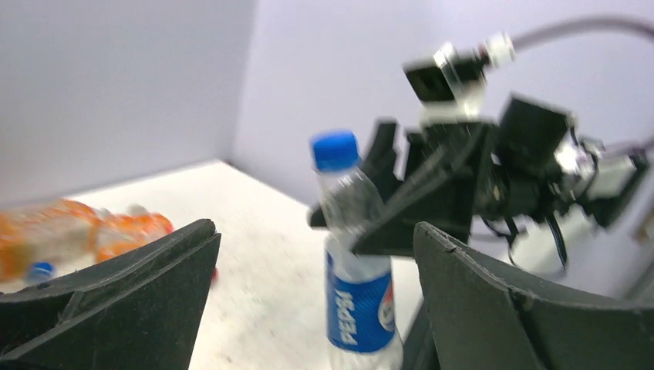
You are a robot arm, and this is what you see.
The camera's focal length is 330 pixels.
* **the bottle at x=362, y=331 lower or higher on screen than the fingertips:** Lower.
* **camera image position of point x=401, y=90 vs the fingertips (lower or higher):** Higher.
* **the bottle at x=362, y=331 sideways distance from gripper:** 33 millimeters to the right.
